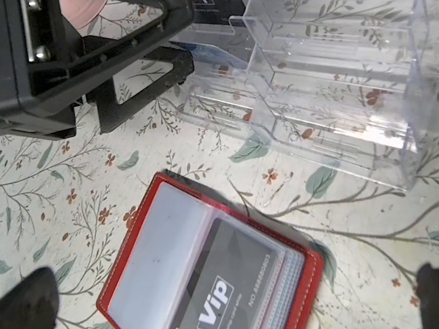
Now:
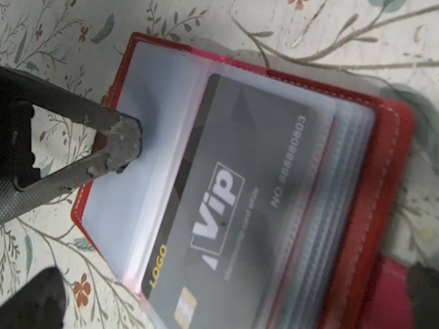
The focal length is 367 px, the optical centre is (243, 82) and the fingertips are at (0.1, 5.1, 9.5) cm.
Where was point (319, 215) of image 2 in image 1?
[273, 312]
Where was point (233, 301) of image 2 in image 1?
out of view
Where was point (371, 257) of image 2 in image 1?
out of view
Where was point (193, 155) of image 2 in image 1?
[201, 269]
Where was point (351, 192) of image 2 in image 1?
[290, 300]
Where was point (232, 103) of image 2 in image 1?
[228, 239]
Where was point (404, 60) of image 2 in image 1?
[321, 227]
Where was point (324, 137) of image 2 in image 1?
[278, 268]
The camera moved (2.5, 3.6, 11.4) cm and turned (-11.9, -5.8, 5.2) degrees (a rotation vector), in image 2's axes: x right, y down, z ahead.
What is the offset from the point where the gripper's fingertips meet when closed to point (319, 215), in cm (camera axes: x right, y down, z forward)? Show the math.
Same point in image 1: (273, 312)
Lens distortion: small
With the camera's turn undone = (273, 312) rotated by (11.9, 5.8, -5.2) degrees = (322, 215)
Shift in x = 322 - 319 = 3 px, too small to triangulate
Estimated depth ≈ 10.3 cm
Right of the camera ≈ 2.1 cm
Down from the camera ≈ 3.5 cm
Offset = (right, down, depth) - fingertips = (2.1, 3.5, 10.3) - (0.1, 5.1, 9.5) = (2.0, -1.6, 0.8) cm
Is that point where the fingertips would close? maybe
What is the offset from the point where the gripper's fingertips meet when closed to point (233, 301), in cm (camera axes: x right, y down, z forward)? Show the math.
Same point in image 1: out of view, so can't triangulate
Estimated depth ≈ 11.3 cm
Right of the camera ≈ -0.3 cm
Down from the camera ≈ 6.3 cm
Offset = (right, down, depth) - fingertips = (-0.3, 6.3, 11.3) - (0.1, 5.1, 9.5) = (-0.4, 1.2, 1.8) cm
Is that point where the fingertips would close? no
